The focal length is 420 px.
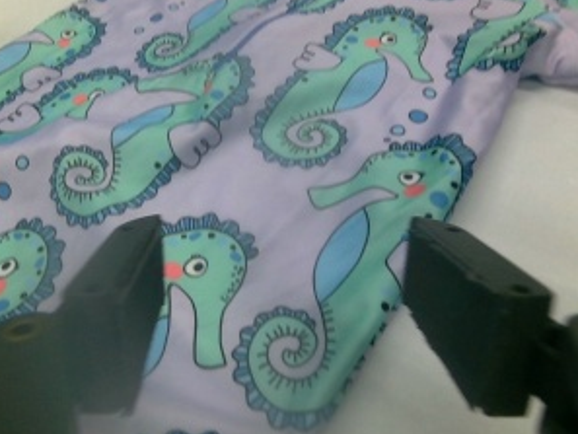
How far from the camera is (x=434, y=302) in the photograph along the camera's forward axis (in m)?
0.088

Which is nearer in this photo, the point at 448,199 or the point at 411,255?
the point at 411,255

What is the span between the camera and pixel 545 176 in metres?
0.174

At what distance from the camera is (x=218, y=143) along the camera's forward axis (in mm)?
190

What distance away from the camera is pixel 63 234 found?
0.168 meters

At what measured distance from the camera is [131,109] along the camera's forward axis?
0.649 ft

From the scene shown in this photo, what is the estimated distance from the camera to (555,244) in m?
0.158

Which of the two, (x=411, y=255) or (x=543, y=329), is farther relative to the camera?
(x=411, y=255)

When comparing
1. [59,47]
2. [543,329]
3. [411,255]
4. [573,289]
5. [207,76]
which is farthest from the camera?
[59,47]

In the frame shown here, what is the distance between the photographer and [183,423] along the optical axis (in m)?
0.127

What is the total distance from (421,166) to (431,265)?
93 mm

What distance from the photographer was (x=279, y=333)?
0.458ft

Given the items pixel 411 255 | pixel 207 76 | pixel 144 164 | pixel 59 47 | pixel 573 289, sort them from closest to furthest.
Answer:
pixel 411 255
pixel 573 289
pixel 144 164
pixel 207 76
pixel 59 47

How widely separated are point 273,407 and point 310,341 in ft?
0.076

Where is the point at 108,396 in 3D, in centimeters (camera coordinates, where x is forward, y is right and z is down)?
(6.8, -3.0, 3.0)

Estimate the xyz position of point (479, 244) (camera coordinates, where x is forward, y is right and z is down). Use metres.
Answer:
(0.088, 0.037, 0.005)

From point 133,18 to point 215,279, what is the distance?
20.2 centimetres

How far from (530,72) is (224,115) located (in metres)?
0.138

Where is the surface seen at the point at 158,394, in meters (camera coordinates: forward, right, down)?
(0.131, -0.042, 0.057)

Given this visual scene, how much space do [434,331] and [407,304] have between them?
0.037 feet

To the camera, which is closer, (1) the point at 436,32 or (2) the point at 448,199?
(2) the point at 448,199

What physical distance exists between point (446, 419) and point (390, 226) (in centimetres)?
6.3

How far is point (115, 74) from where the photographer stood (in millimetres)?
231
